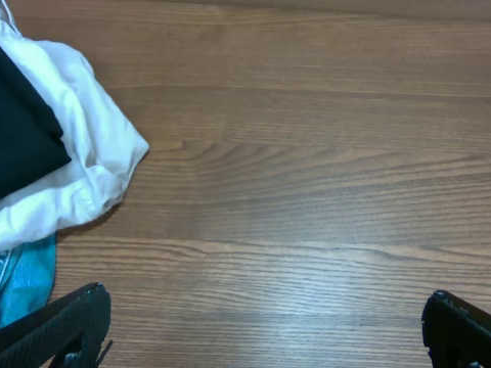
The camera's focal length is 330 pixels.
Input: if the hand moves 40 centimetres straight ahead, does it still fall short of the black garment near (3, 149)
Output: no
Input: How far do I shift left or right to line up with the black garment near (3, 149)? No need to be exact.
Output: For the black garment near (3, 149): 21 centimetres left.
